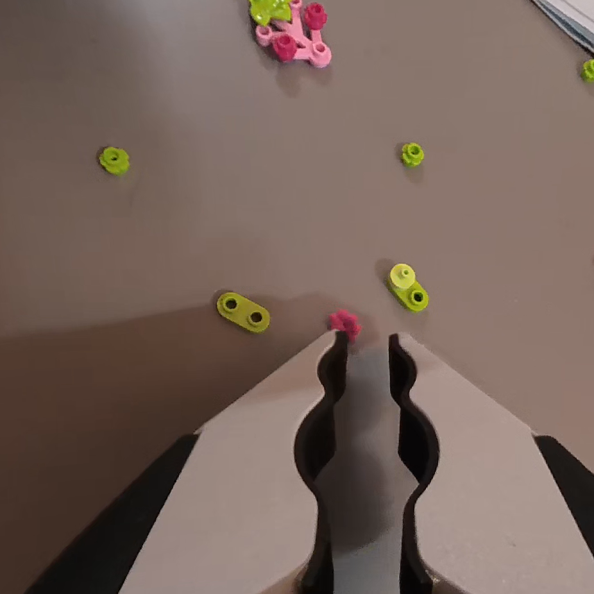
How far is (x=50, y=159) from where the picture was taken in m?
0.167

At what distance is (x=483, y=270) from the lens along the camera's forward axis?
0.563 ft

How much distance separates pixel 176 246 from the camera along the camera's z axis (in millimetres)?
164

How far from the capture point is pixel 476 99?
7.51 inches

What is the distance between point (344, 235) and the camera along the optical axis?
0.558 ft

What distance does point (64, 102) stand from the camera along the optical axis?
0.173 m

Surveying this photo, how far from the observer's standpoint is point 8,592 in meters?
0.131

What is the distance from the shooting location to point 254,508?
0.078 metres

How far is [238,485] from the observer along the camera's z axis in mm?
83
